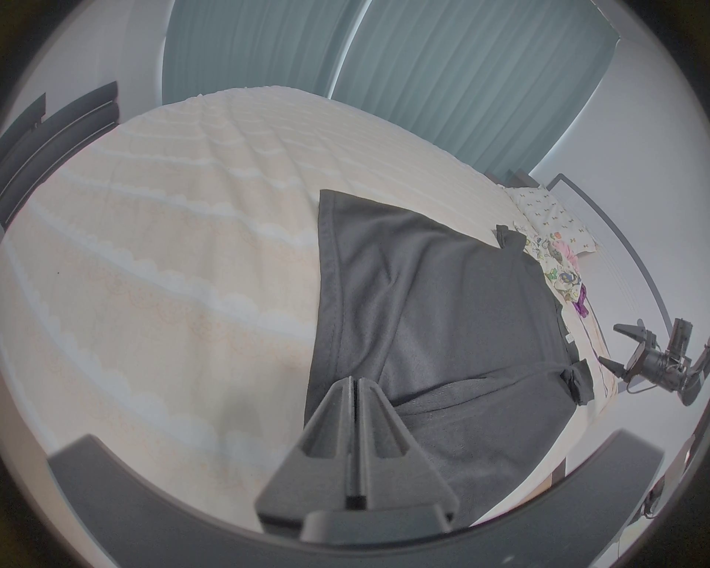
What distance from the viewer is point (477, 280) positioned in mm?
232

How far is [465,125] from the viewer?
1.074 metres

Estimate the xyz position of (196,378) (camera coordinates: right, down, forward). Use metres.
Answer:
(-0.087, 0.052, 0.082)

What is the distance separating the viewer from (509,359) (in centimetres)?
17.3

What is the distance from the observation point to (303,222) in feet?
0.574

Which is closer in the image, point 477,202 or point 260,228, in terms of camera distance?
point 260,228

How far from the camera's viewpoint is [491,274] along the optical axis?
10.28 inches

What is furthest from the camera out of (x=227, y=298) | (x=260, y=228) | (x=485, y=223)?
(x=485, y=223)

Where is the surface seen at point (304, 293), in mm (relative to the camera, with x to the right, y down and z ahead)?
(-36, 6, 137)

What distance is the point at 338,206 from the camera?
18.7 cm

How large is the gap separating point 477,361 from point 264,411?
182 millimetres

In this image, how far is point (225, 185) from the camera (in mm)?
165

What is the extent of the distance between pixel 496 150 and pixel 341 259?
76.29 inches

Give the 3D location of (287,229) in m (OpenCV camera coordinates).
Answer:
(-0.060, -0.049, 0.164)

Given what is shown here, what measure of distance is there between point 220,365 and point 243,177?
0.196 meters

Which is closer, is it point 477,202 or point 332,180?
point 332,180

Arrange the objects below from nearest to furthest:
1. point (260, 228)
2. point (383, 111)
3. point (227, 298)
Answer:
point (227, 298) → point (260, 228) → point (383, 111)

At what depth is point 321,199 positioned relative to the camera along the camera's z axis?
183 mm

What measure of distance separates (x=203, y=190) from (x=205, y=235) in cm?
6.9

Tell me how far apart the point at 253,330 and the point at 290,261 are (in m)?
0.061

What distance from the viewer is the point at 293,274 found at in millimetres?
143

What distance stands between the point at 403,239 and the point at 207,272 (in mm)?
185

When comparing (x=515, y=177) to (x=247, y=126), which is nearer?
(x=247, y=126)
